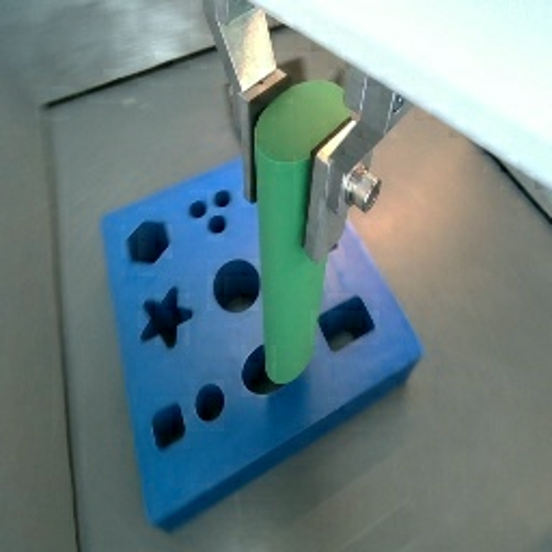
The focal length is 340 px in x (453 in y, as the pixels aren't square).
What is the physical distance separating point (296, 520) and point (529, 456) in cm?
20.4

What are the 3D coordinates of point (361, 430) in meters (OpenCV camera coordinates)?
(0.081, 0.101, 0.299)

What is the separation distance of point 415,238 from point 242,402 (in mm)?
250

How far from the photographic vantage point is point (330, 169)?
0.379 feet

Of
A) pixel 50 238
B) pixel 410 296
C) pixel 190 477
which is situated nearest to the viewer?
pixel 190 477

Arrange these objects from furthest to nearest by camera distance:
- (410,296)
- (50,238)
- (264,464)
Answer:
(50,238)
(410,296)
(264,464)

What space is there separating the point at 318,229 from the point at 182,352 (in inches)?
7.15

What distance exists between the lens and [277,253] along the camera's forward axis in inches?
6.29

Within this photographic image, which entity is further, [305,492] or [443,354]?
[443,354]

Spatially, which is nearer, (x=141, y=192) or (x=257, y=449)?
(x=257, y=449)

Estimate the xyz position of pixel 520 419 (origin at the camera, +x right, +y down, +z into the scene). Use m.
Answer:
(0.225, 0.095, 0.299)

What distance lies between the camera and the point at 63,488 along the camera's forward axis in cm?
27.4

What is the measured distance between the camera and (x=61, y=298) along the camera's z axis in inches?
14.32

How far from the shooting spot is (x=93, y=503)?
0.914ft

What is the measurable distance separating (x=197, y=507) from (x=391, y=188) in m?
0.342

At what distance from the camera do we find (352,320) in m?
0.321

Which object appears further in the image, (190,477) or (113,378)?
(113,378)

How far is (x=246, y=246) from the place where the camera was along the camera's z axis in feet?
1.065

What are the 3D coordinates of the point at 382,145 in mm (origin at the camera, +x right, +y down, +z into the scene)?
(153, -135, 455)

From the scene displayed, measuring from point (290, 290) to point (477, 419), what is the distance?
0.233m

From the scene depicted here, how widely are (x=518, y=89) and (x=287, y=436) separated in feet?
0.731

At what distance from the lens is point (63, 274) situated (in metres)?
0.378

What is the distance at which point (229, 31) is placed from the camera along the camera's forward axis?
0.118 meters
